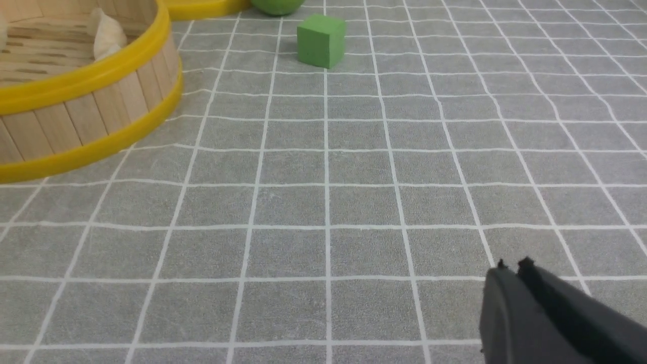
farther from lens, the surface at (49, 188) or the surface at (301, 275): The surface at (49, 188).
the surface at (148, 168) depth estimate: 32.0 cm.
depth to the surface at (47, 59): 38.0 cm.
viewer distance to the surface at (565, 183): 31.9 cm.
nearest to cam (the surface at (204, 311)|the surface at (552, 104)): The surface at (204, 311).
